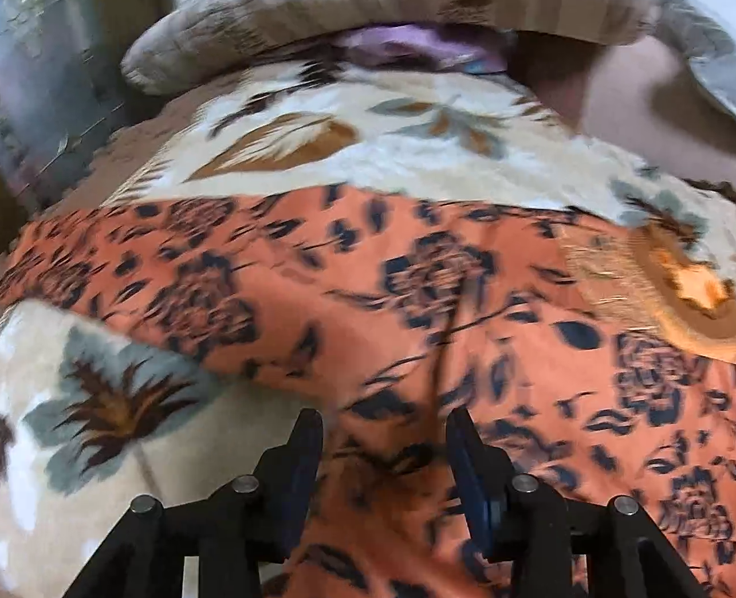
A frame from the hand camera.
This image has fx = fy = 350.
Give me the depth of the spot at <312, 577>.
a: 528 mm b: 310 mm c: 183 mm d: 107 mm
d
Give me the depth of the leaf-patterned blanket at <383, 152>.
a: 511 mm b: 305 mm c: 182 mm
b
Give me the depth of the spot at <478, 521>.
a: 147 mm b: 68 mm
b
